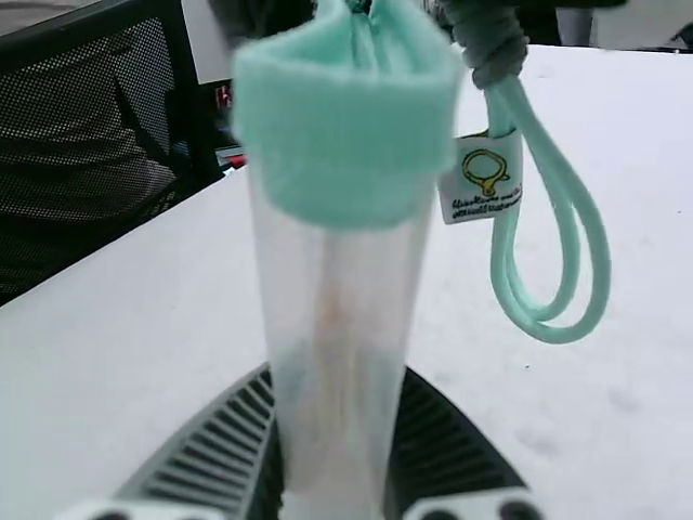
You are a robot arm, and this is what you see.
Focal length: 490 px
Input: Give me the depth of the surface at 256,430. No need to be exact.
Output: 13cm
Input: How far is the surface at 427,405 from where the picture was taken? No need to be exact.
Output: 13cm
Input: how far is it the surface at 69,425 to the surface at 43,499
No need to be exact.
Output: 4cm
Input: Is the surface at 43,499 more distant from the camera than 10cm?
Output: yes
